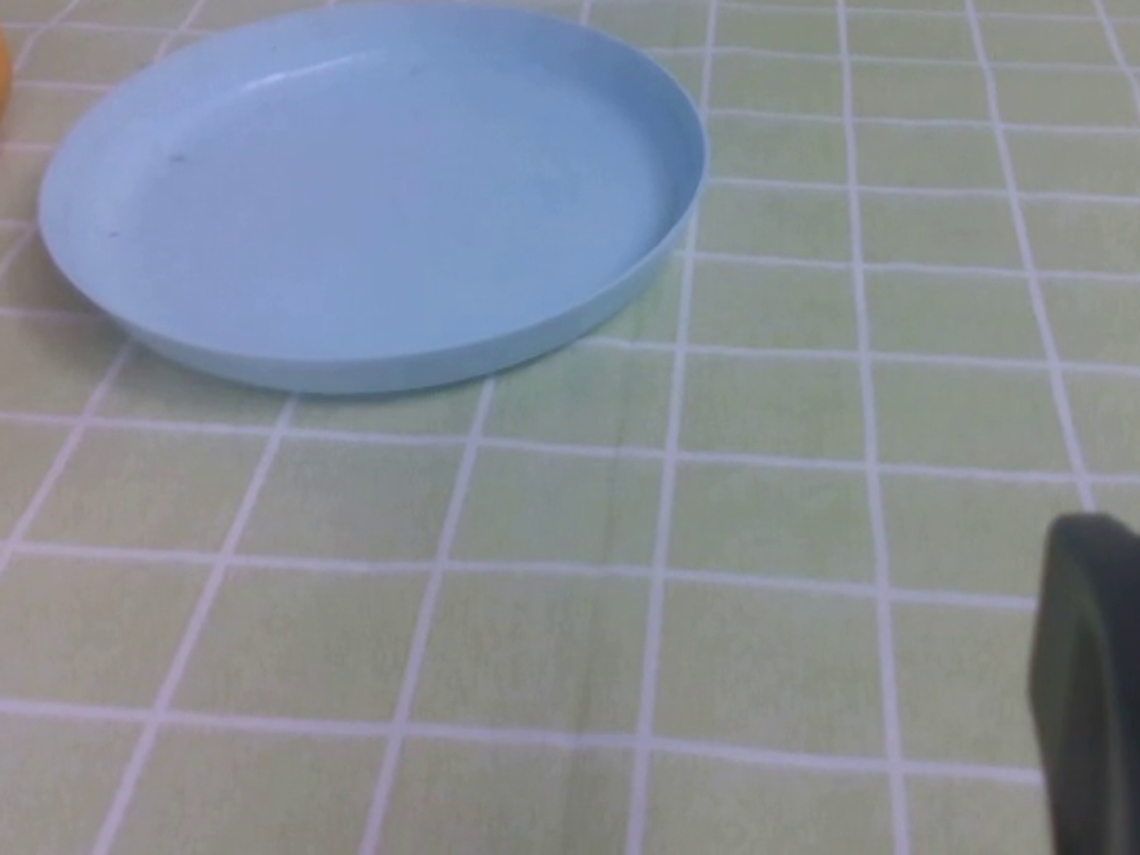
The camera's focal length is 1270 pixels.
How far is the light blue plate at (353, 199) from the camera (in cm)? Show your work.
Real span ≈ 17.8 cm
Edge pixels: (40, 211), (702, 184)
Span in pixels = √((702 − 40)² + (211 − 184)²) = 663 px
Depth = focal length × real span ÷ span in pixels = 1270 × 17.8 ÷ 663 = 34.1 cm
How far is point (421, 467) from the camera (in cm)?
30.1
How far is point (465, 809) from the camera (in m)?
0.24
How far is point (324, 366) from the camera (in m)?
0.30
